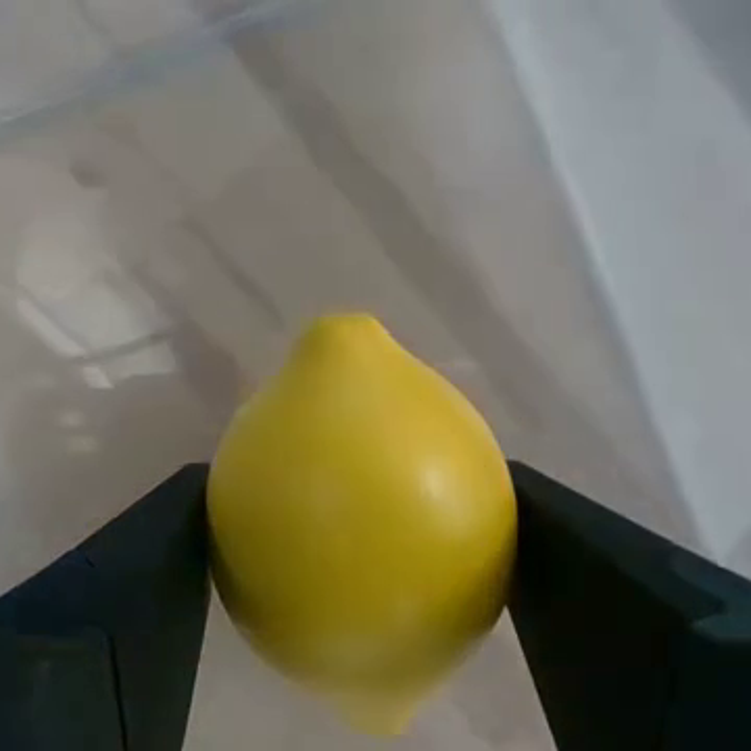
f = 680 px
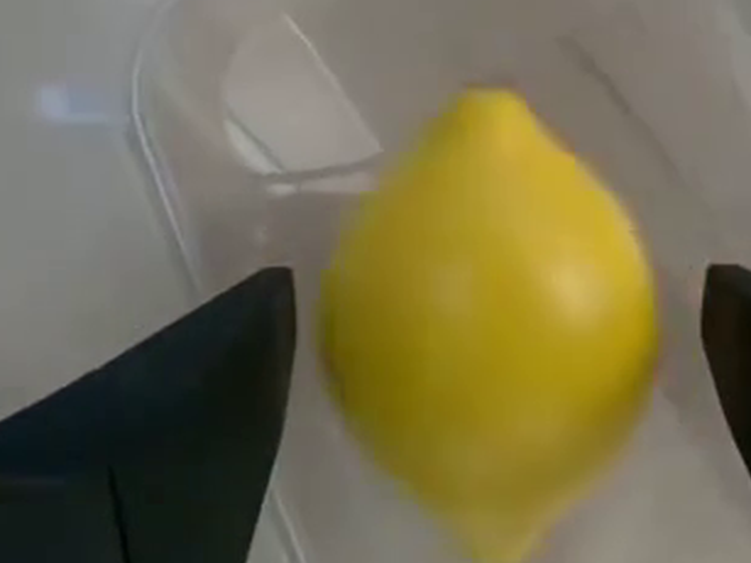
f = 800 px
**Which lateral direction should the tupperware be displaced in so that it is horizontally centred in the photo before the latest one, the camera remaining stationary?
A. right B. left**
A. right

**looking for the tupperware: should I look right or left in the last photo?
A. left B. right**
B. right

